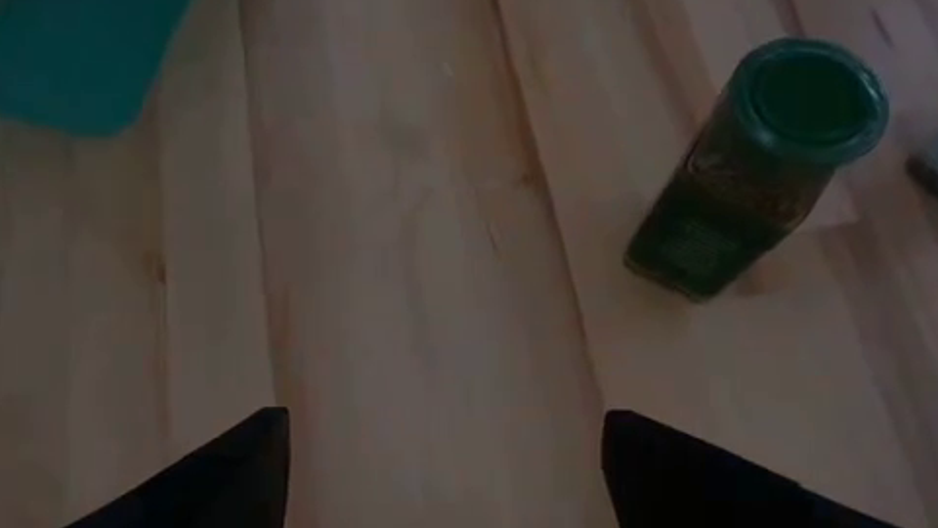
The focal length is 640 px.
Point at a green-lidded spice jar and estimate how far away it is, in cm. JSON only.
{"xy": [798, 118], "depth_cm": 18.5}
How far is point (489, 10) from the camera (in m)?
0.34
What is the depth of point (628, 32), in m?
0.33
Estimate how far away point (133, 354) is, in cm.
29.0
